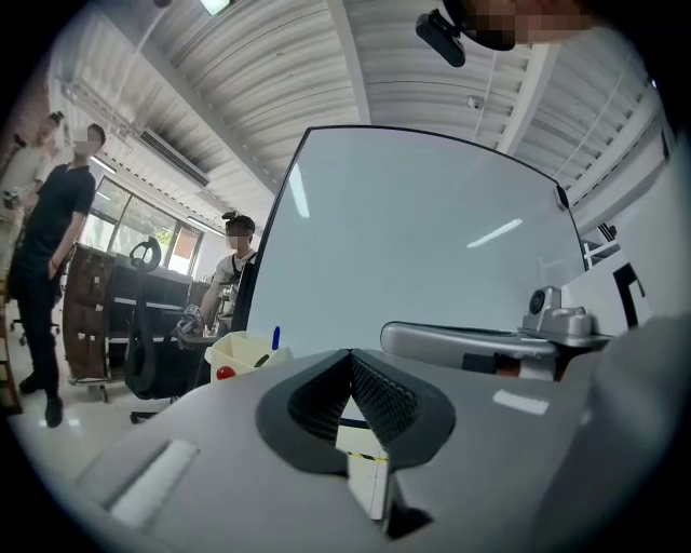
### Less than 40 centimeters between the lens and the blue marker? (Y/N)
Y

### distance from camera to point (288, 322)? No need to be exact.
34 centimeters

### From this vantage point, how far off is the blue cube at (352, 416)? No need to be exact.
not in frame

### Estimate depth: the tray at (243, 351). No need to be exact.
29 centimeters

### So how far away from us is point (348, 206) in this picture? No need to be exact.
40 centimeters

